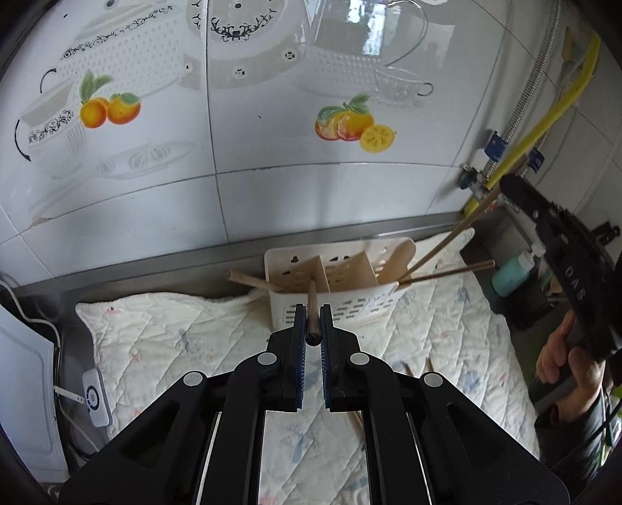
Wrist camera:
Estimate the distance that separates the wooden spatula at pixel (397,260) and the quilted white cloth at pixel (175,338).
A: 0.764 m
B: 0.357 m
B
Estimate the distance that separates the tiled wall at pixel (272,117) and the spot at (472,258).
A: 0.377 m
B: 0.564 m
B
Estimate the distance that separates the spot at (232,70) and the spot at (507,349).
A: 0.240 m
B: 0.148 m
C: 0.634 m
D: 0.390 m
C
